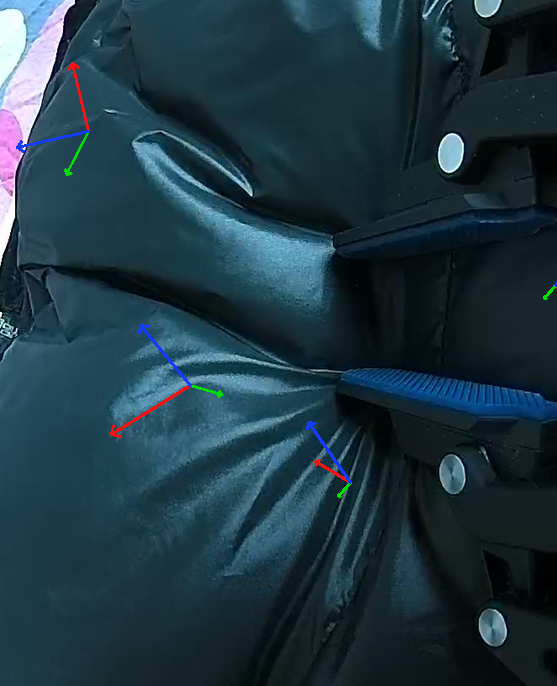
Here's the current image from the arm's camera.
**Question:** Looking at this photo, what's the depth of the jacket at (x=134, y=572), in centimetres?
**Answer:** 10.3 centimetres

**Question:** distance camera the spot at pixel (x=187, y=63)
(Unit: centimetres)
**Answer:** 12.1 centimetres

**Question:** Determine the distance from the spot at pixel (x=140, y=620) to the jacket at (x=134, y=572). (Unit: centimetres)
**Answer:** 1.1 centimetres

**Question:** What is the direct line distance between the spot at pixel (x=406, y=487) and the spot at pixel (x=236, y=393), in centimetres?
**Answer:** 4.3 centimetres

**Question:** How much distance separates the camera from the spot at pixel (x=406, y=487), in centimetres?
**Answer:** 10.6 centimetres

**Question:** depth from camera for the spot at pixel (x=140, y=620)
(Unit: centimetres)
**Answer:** 10.0 centimetres

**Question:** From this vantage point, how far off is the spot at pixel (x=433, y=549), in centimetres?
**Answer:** 9.7 centimetres

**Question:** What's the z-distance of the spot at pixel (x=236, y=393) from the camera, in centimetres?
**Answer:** 11.7 centimetres

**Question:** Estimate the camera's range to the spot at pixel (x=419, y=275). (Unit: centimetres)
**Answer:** 11.0 centimetres

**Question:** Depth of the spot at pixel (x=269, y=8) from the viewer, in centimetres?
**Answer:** 10.9 centimetres

